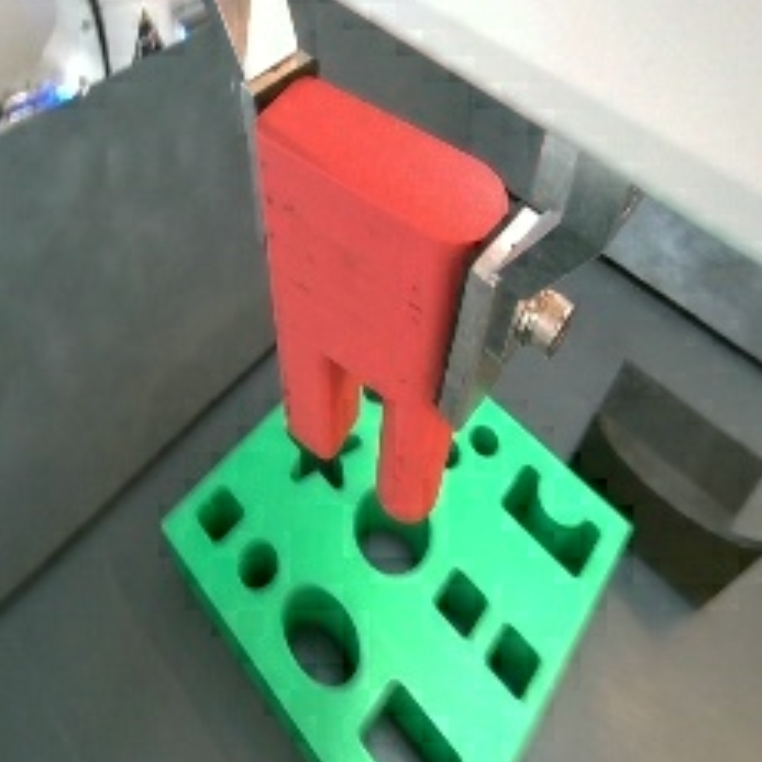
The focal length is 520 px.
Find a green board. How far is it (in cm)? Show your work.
Pixel: (413, 667)
Edge pixels: (282, 710), (543, 449)
Apparent size = sqrt((543 - 282)**2 + (710 - 449)**2) = 369 px
Real size ~ 23.0 cm
Distance from the camera = focal length * real size / apparent size = 520 * 23.0 / 369 = 32.4 cm
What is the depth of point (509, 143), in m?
0.620
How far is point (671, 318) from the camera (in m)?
0.523
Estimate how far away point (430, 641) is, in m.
0.313
